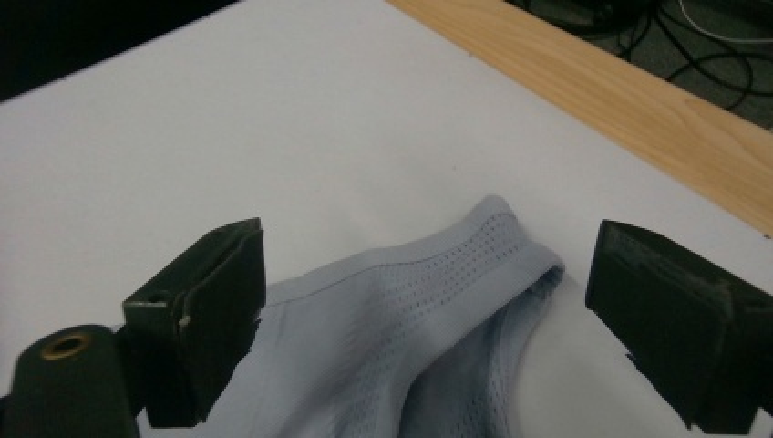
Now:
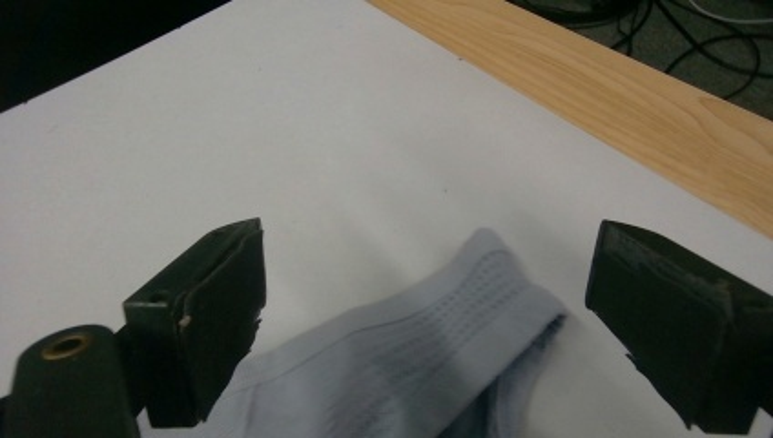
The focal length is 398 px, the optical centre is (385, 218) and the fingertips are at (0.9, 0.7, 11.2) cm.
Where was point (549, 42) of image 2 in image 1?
[551, 45]
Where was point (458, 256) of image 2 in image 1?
[468, 216]
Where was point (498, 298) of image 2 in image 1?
[502, 251]
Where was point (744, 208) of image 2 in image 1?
[720, 195]
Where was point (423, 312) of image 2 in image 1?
[435, 258]
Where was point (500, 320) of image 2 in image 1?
[503, 267]
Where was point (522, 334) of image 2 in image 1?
[521, 279]
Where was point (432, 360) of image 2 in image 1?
[442, 295]
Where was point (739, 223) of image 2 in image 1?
[713, 204]
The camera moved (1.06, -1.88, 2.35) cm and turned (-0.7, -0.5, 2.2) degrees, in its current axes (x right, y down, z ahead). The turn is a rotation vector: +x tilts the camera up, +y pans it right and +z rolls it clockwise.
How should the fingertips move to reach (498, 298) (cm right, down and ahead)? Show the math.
Match in image 1: (502, 251)
Lens distortion: small
With the camera's turn undone = (502, 251) rotated by (0.7, 0.5, -2.2) degrees = (507, 242)
Parallax in y = 242 − 298 = -56 px
Pixels from centre = 242 − 218 = 24 px
Depth = (focal length × move down − pixels from centre × move ahead) / parallax = (398 × (-1.88) − 24 × 2.35) / (-56) = (-748.24 − 56.4) / (-56) = -804.64 / (-56) = 14.4 cm
Right of the camera = (x − centre x) × depth / focal length = (498 − 385) × 14.4 / 398 = 4.1 cm
Down from the camera = (y − centre y) × depth / focal length = (298 − 218) × 14.4 / 398 = 2.9 cm
Offset = (right, down, depth) − fingertips = (4.1, 2.9, 14.4) − (0.9, 0.7, 11.2) = (3.2, 2.2, 3.2) cm
Between the fingers? no
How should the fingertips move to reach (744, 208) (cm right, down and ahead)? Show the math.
Match in image 1: (720, 195)
Lens distortion: small
With the camera's turn undone = (720, 195) rotated by (0.7, 0.5, -2.2) degrees = (725, 177)
Parallax in y = 177 − 208 = -31 px
Pixels from centre = 177 − 218 = -41 px
Depth = (focal length × move down − pixels from centre × move ahead) / parallax = (398 × (-1.88) − (-41) × 2.35) / (-31) = (-748.24 − (-96.35)) / (-31) = -651.89 / (-31) = 21.0 cm
Right of the camera ≈ 19.2 cm
Down from the camera ≈ -0.5 cm
Offset = (right, down, depth) − fingertips = (19.2, -0.5, 21.0) − (0.9, 0.7, 11.2) = (18.3, -1.2, 9.8) cm
Between the fingers? no
